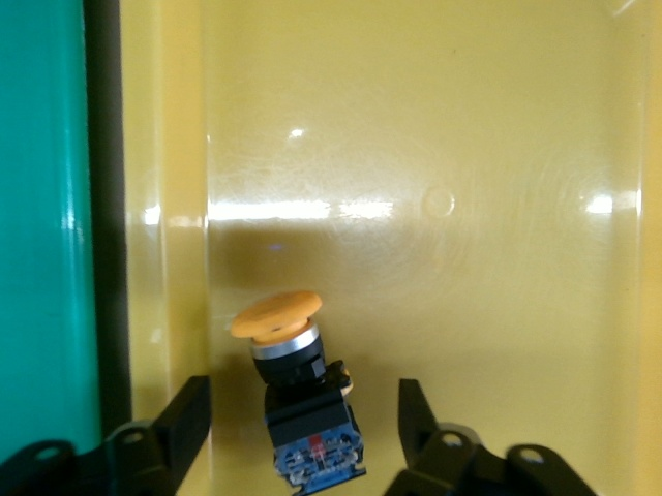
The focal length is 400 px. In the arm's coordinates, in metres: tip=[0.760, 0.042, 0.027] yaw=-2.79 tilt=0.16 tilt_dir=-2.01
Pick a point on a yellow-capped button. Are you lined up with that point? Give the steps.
Yellow-capped button: at (295, 398)
Going straight down, the gripper lands at: (307, 395)
Gap right in the image ~ -0.005 m
Gap up in the image ~ 0.000 m
Image right, in the arm's axes = (cos(yaw), sin(yaw)) = (cos(-2.79), sin(-2.79)) = (-0.939, -0.344)
Image up, in the arm's axes = (-sin(yaw), cos(yaw)) = (0.344, -0.939)
Move = gap right * image right + gap up * image up = -0.005 * (-0.939, -0.344) + 0.000 * (0.344, -0.939) = (0.005, 0.002) m
New position = tip + move = (0.760, 0.042) + (0.005, 0.002) = (0.765, 0.044) m
Distance to move = sqrt(0.005**2 + 0.002**2) = 0.005 m
Lined up (within 0.02 m)? 0.005 < 0.02, so yes
